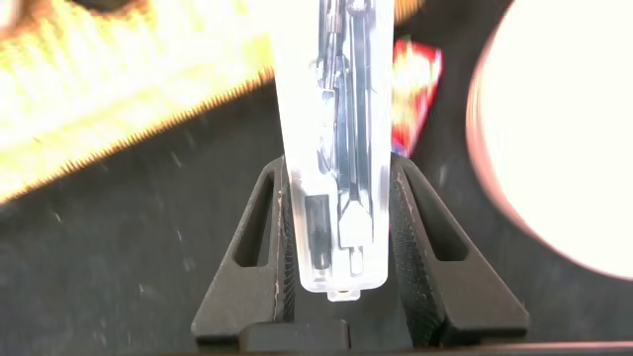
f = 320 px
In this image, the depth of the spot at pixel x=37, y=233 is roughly 0.217 meters.
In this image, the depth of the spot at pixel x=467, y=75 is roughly 0.216 meters.
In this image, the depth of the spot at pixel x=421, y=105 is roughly 0.198 meters.
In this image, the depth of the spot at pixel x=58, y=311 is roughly 0.214 meters.
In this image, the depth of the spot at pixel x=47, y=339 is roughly 0.214 meters.
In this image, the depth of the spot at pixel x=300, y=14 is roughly 0.090 meters.
